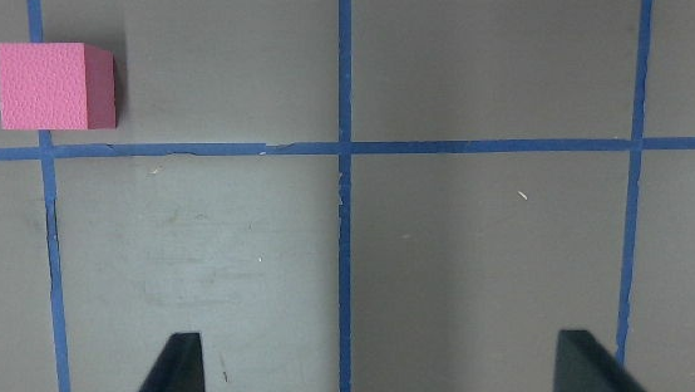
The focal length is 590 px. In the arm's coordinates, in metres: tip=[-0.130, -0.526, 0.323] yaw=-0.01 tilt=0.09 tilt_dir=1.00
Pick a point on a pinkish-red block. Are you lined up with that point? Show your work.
Pinkish-red block: pixel (57, 87)
Where the gripper would land: (341, 193)
Gap right in the picture ≈ -0.198 m
Gap up in the picture ≈ 0.085 m
Picture right, in the arm's axes = (cos(yaw), sin(yaw)) = (cos(-0.01), sin(-0.01)) = (1.000, -0.010)
Picture up, in the arm's axes = (-sin(yaw), cos(yaw)) = (0.010, 1.000)
Move = gap right × picture right + gap up × picture up = -0.198 × (1.000, -0.010) + 0.085 × (0.010, 1.000) = (-0.197, 0.087) m
New position = tip + move = (-0.130, -0.526) + (-0.197, 0.087) = (-0.327, -0.439) m
Distance to move = √((-0.197)² + 0.087²) = 0.215 m
Lined up (within 0.02 m)? 0.215 ≥ 0.02, so no
